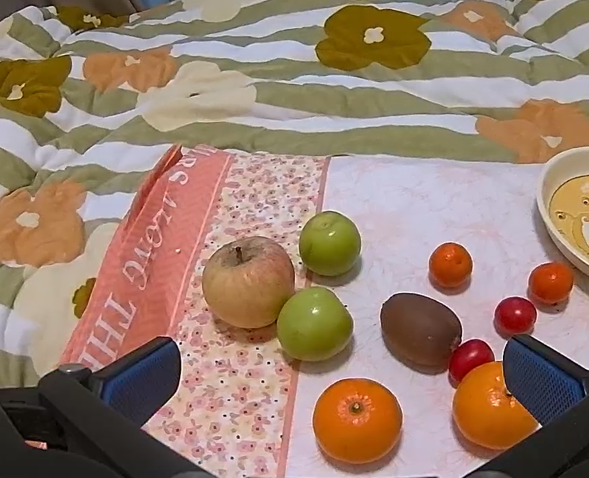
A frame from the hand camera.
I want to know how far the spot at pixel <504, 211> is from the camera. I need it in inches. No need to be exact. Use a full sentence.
The spot at pixel <504, 211> has a depth from the camera of 18 inches.
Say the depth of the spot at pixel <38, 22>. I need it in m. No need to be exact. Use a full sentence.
The camera sees the spot at pixel <38, 22> at a depth of 1.19 meters.
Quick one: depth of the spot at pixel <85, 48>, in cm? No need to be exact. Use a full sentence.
From the lens, the spot at pixel <85, 48> is about 114 centimeters away.
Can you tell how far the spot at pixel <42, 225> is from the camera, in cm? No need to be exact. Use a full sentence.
The range from the camera to the spot at pixel <42, 225> is 80 centimeters.
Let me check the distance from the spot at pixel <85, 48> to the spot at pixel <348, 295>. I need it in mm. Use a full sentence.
The Euclidean distance from the spot at pixel <85, 48> to the spot at pixel <348, 295> measures 1073 millimeters.
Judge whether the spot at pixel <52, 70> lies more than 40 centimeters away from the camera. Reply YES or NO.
YES
